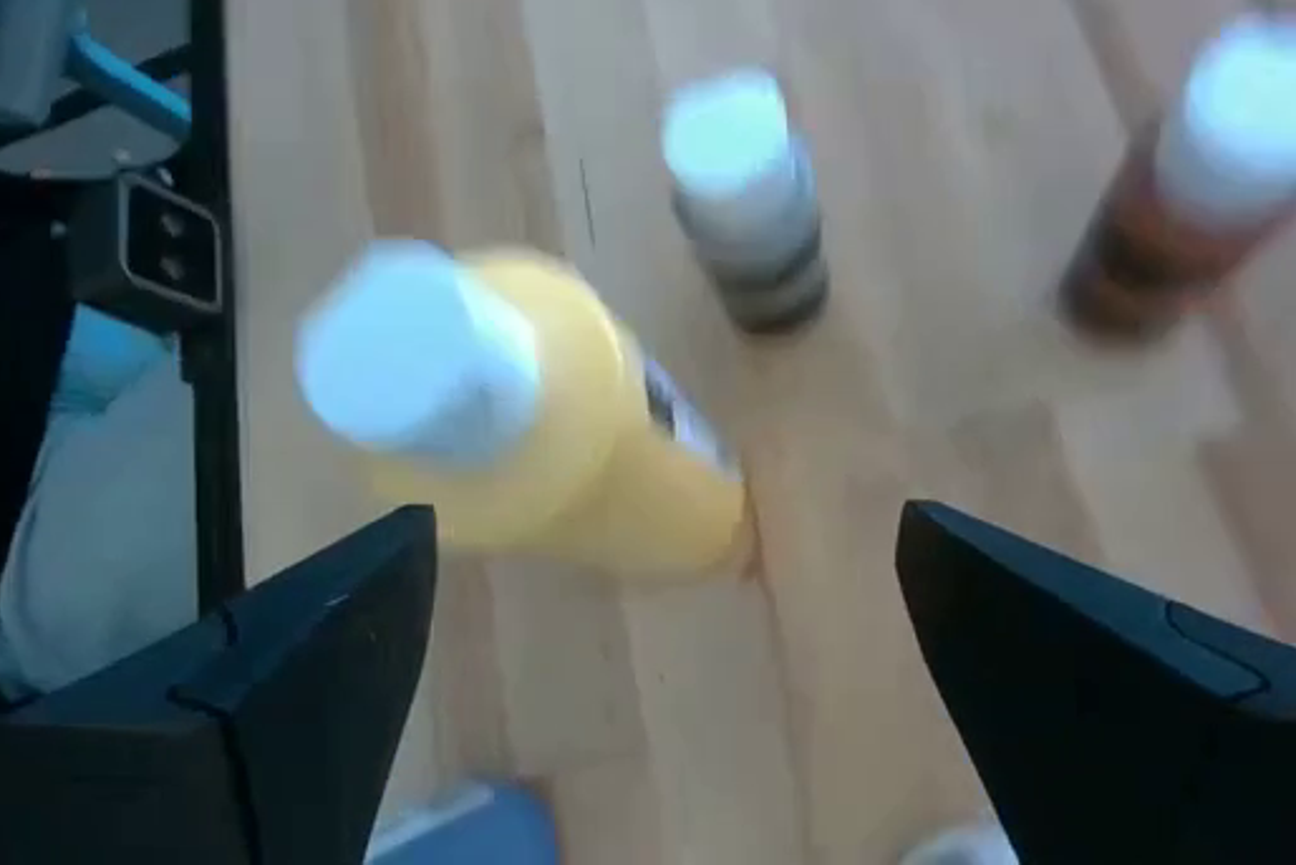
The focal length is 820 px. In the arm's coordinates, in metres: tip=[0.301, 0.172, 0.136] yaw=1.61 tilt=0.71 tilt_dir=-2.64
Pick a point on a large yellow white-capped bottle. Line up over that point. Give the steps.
Large yellow white-capped bottle: pixel (540, 437)
Spot straight below the gripper: (823, 587)
Offset right in the image: about -0.023 m
Offset up in the image: about 0.017 m
Image right, in the arm's axes = (cos(yaw), sin(yaw)) = (cos(1.61), sin(1.61)) = (-0.039, 0.999)
Image up, in the arm's axes = (-sin(yaw), cos(yaw)) = (-0.999, -0.039)
Move = offset right * image right + offset up * image up = -0.023 * (-0.039, 0.999) + 0.017 * (-0.999, -0.039) = (-0.016, -0.024) m
Target = tip + move = (0.301, 0.172) + (-0.016, -0.024) = (0.285, 0.148) m
Length of the move = sqrt((-0.016)^2 + (-0.024)^2) = 0.029 m
Lined up to begin with (within 0.02 m)? 0.029 >= 0.02, so no
